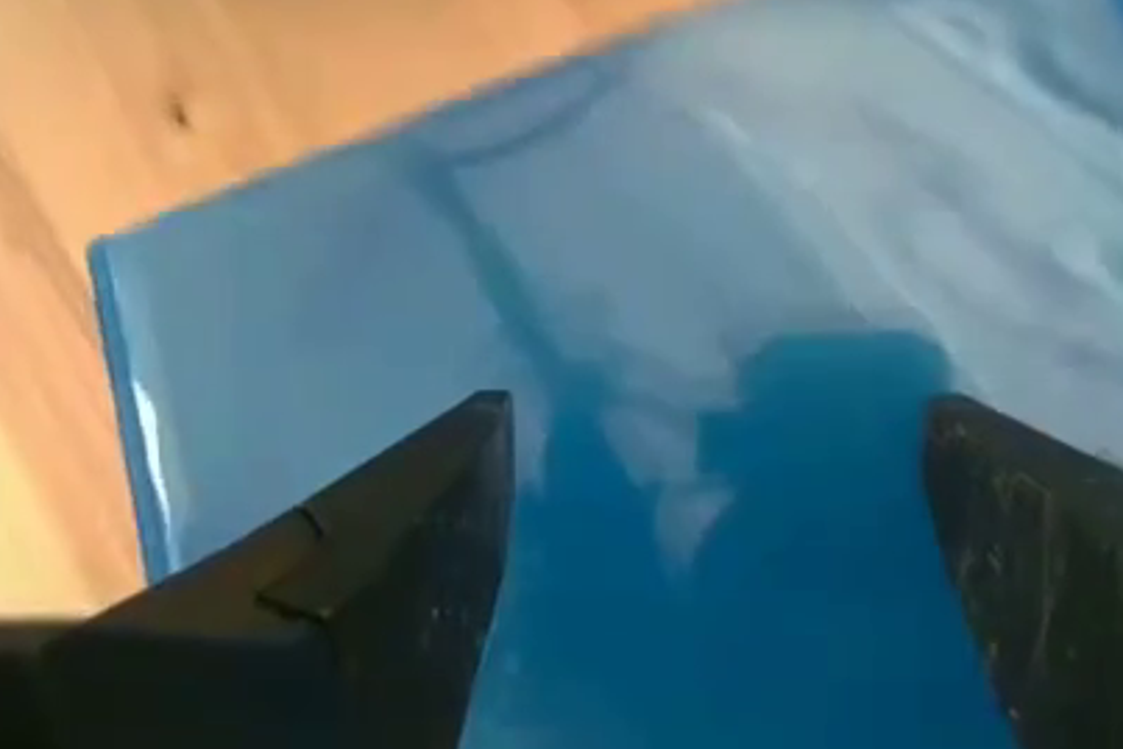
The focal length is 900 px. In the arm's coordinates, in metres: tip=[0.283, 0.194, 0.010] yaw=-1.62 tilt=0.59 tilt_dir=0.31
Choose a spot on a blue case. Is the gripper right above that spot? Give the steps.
Blue case: pixel (678, 388)
Where the gripper would land: (756, 444)
Gap right in the image ≈ -0.012 m
Gap up in the image ≈ 0.007 m
Image right, in the arm's axes = (cos(yaw), sin(yaw)) = (cos(-1.62), sin(-1.62)) = (-0.049, -0.999)
Image up, in the arm's axes = (-sin(yaw), cos(yaw)) = (0.999, -0.049)
Move = gap right × image right + gap up × image up = -0.012 × (-0.049, -0.999) + 0.007 × (0.999, -0.049) = (0.008, 0.012) m
Target = tip + move = (0.283, 0.194) + (0.008, 0.012) = (0.291, 0.206) m
Distance to move = √(0.008² + 0.012²) = 0.014 m
Lined up (within 0.02 m)? 0.014 < 0.02, so yes
